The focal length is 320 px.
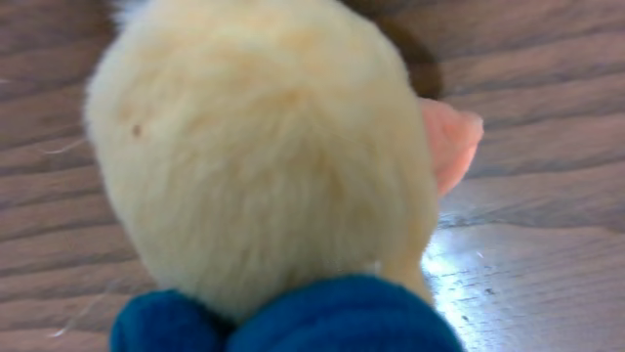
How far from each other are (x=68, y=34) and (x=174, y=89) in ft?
0.131

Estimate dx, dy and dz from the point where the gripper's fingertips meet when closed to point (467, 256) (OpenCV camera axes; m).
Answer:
(0.048, -0.009, 0.001)

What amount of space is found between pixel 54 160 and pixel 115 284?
4.2 cm

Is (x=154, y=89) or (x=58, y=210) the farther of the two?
(x=58, y=210)

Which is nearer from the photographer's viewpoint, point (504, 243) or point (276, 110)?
point (276, 110)

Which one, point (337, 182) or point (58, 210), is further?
point (58, 210)

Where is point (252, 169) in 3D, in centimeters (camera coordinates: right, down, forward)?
(-1.3, -0.1, 6.4)

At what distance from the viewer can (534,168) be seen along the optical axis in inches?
3.43

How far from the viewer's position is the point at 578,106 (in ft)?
0.267

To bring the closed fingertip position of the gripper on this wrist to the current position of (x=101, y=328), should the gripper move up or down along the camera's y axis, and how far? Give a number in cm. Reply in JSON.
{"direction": "down", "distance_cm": 1.8}

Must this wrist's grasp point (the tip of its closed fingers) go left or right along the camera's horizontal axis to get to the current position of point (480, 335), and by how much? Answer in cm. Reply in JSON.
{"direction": "right", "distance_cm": 3.1}

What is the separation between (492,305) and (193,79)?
110mm

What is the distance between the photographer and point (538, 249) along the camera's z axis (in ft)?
0.314

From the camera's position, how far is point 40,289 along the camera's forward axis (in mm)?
103

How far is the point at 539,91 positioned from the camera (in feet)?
0.263

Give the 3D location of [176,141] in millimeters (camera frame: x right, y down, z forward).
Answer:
(-27, -7, 62)

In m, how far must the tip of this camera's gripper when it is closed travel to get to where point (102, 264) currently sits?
0.067

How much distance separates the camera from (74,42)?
78 millimetres

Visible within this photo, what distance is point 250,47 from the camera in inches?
2.52

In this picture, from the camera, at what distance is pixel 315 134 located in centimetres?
6.4

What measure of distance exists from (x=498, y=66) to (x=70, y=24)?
10.6 cm

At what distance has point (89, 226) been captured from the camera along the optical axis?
0.095 m

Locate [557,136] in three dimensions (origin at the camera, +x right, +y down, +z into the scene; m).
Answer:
(0.065, -0.011, 0.084)

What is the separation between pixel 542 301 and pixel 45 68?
0.524ft

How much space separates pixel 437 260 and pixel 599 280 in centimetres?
5.2
